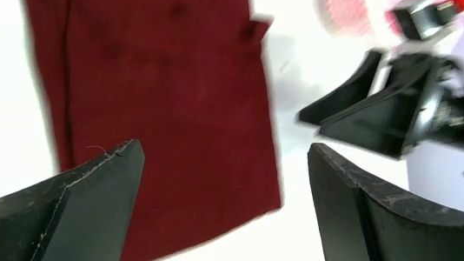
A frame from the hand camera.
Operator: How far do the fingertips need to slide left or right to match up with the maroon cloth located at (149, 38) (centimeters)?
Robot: Left 8 cm.
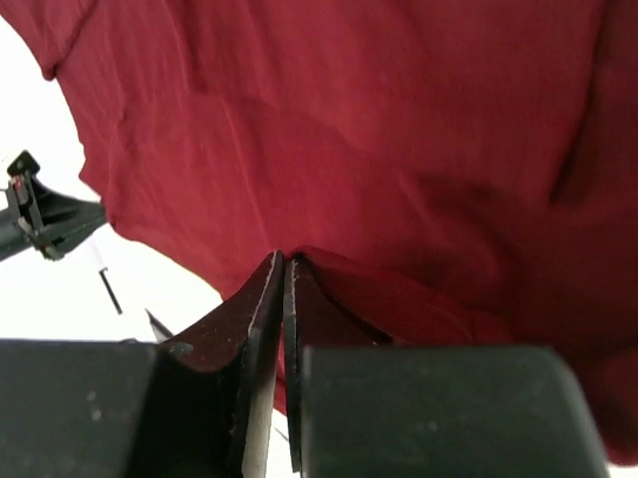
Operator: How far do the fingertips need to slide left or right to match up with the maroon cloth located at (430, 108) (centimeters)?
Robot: Right 5 cm.
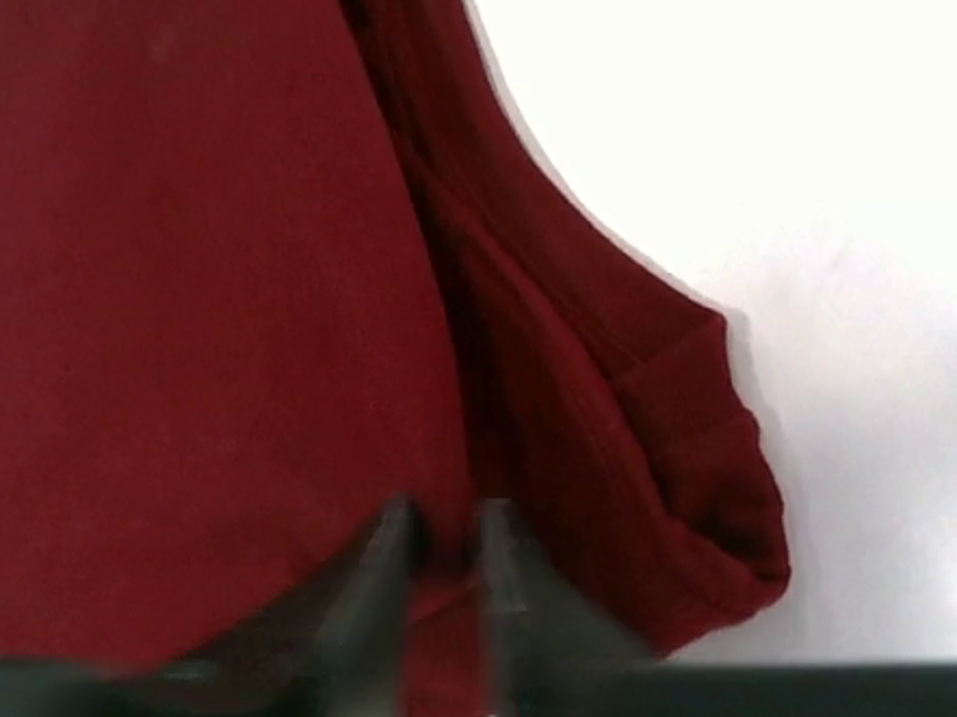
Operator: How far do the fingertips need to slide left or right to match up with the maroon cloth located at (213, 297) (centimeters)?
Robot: Left 6 cm.
